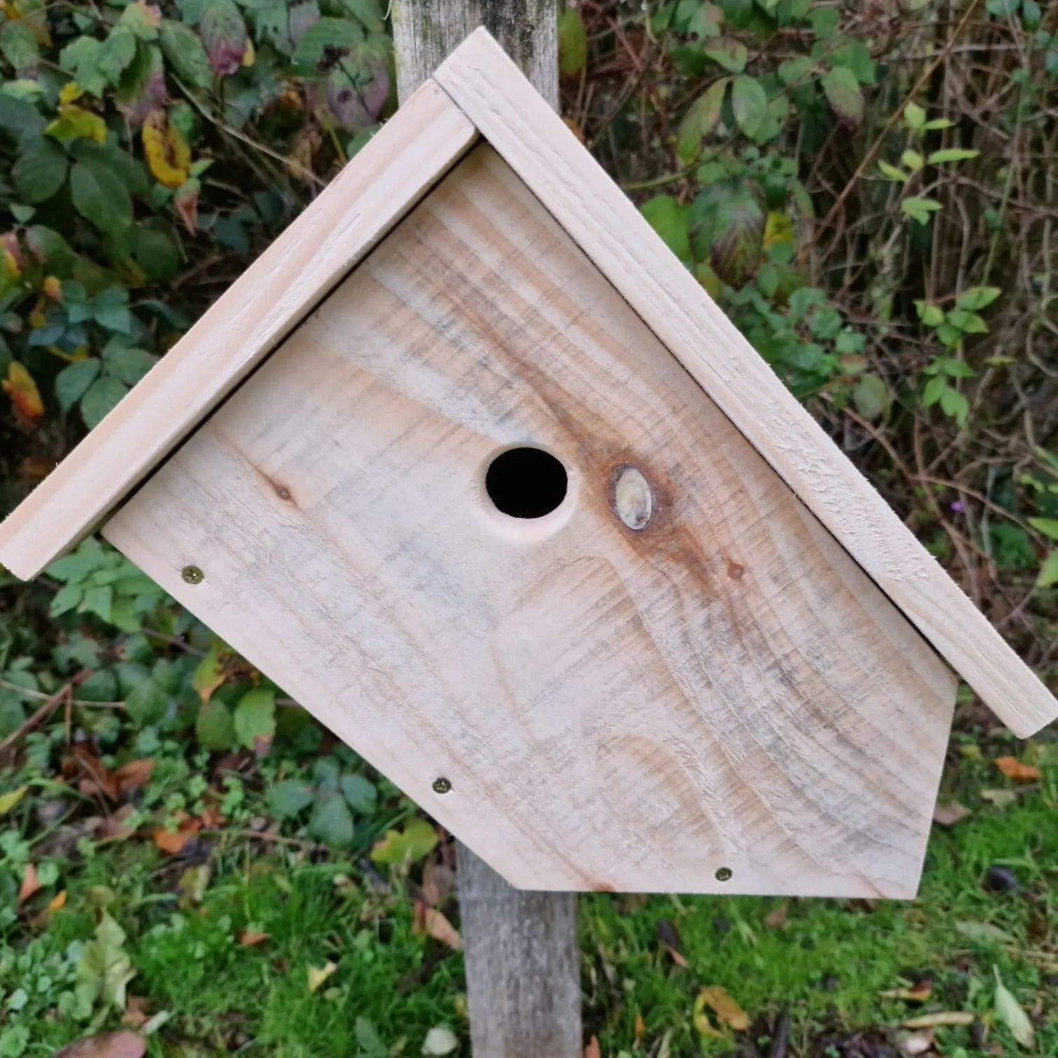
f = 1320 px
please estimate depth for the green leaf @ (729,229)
about 73.1 cm
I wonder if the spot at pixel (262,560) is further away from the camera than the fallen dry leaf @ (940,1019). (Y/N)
N
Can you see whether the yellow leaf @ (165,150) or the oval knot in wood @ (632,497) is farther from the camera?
the yellow leaf
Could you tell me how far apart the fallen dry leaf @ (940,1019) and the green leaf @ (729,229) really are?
about 53.6 cm
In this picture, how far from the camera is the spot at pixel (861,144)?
about 107.0 cm
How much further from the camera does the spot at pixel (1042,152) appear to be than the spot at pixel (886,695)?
about 51.9 cm
